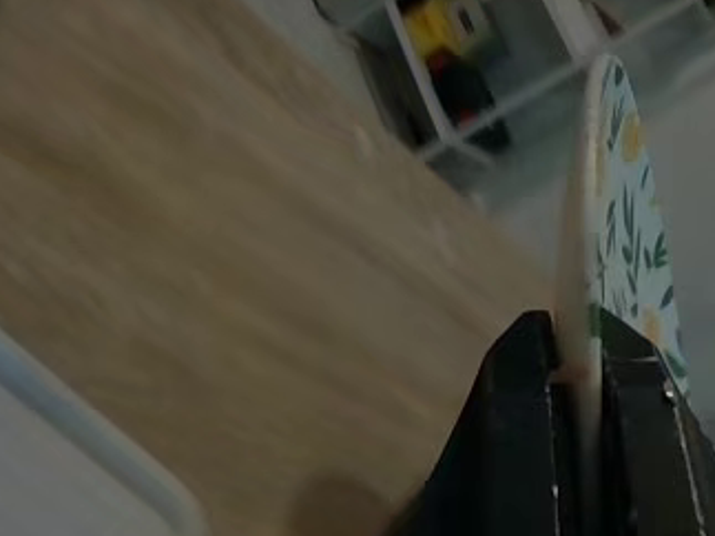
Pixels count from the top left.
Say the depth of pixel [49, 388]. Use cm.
roughly 31.1 cm

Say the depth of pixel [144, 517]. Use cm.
roughly 31.9 cm

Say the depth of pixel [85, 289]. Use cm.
roughly 35.5 cm

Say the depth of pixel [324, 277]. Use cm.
roughly 50.5 cm

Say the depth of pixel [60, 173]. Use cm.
roughly 37.5 cm

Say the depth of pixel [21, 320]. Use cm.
roughly 32.0 cm

